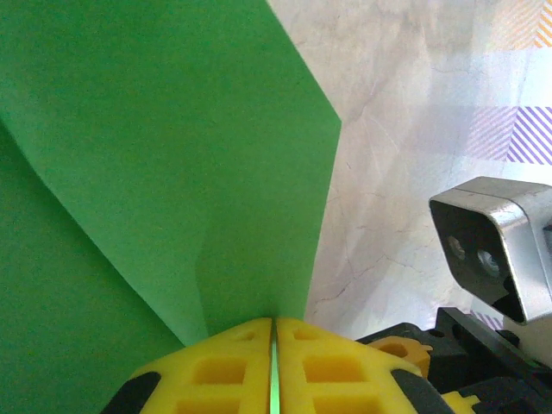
Operator: Please tell me the depth of the point at [217, 122] as seen from the camera. Reply in plain English.
Robot: The z-distance from the camera to the point at [217, 122] is 8.2 cm.
Operator: I need the actual distance from the point at [217, 122] to the point at [225, 291], not the on-screen one. Reply in plain English.
Robot: The actual distance between the point at [217, 122] and the point at [225, 291] is close to 4.4 cm.
Operator: i need the depth for the point at [490, 216]
Reply in plain English.
Robot: From the lens, the point at [490, 216] is about 10.9 cm away.
Operator: How far away from the viewer does the point at [72, 291] sit? Reply in plain English.
Robot: The camera sees the point at [72, 291] at a depth of 6.8 cm.
